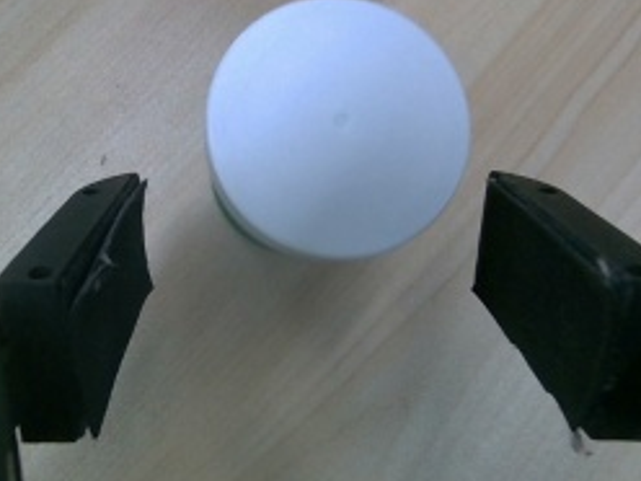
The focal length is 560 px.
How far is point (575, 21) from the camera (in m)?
0.15
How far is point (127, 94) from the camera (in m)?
0.14
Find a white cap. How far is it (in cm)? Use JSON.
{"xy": [339, 130], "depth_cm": 8.4}
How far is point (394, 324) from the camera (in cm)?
13.6
